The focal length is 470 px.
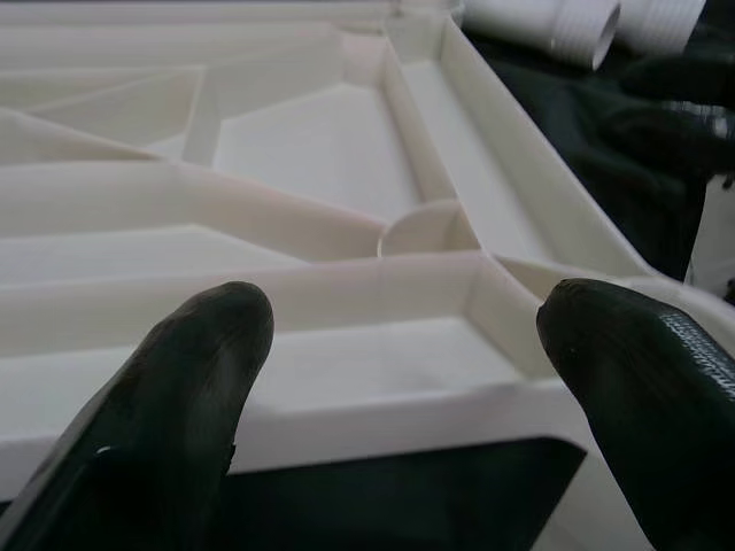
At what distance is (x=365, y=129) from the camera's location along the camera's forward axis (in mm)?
283

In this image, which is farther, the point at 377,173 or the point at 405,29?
the point at 405,29

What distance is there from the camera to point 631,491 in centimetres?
7.1

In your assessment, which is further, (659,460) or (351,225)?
(351,225)

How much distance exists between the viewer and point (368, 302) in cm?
17.0

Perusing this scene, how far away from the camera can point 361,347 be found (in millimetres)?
164

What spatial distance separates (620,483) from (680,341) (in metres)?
0.025

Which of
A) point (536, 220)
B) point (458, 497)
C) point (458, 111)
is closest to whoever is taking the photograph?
point (458, 497)

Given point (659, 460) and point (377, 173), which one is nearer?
point (659, 460)

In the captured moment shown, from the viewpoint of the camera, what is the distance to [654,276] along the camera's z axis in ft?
0.523

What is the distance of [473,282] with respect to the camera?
17.4 cm

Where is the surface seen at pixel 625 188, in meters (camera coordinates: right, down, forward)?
(0.146, -0.050, 0.265)

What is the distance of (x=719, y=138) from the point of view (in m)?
0.234

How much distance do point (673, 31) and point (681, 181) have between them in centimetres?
22.7

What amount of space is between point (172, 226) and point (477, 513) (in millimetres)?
174

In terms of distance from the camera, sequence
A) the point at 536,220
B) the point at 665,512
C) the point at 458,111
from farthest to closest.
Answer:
the point at 458,111
the point at 536,220
the point at 665,512

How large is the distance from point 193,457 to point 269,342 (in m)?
0.038

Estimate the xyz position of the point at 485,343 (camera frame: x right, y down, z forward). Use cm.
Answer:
(4.0, 2.4, 16.5)

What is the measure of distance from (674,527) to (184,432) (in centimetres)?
6.8

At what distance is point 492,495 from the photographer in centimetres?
15.1

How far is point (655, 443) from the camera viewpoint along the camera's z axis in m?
0.066

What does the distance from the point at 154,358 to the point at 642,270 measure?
0.160m

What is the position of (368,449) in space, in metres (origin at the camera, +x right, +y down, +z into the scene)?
(-0.002, 0.055, 0.145)
